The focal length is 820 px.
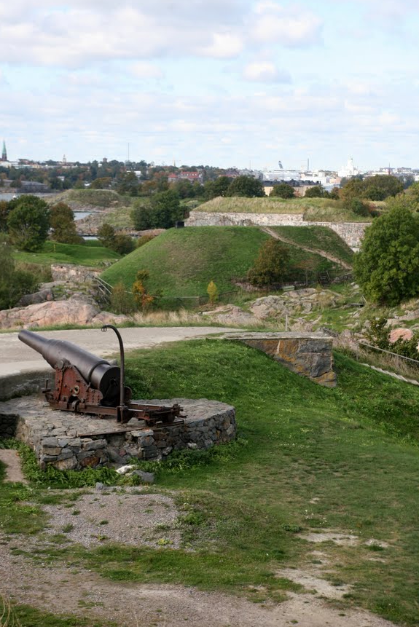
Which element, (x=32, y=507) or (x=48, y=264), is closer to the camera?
(x=32, y=507)

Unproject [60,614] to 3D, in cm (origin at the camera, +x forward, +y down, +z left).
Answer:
(668, 245, 121)

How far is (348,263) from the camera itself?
181 feet

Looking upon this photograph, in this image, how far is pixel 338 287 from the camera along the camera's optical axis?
50.8m

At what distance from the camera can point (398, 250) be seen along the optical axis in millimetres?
45115

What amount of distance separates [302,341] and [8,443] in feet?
28.8

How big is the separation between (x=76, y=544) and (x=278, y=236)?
50.6 metres

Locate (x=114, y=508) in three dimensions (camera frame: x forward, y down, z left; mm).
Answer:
(9359, 2224, 1087)

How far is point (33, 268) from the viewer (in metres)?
46.1

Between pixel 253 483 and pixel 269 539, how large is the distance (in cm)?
239

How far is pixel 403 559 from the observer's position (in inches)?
347

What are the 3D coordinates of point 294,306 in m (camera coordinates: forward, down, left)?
(45.15, -0.40, -4.64)

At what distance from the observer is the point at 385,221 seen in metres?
46.6

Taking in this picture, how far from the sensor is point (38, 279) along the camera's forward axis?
42.7 metres

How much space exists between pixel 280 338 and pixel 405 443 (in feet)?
15.0

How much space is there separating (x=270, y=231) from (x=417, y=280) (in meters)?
16.4

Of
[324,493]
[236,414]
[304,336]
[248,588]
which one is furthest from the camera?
[304,336]

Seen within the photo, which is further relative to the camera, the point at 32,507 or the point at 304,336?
the point at 304,336

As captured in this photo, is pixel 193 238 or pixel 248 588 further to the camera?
pixel 193 238

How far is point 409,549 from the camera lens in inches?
363

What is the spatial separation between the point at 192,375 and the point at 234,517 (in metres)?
6.85

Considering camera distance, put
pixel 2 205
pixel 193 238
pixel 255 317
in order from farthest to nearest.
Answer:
pixel 2 205
pixel 193 238
pixel 255 317

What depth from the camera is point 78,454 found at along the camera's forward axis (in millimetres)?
11019
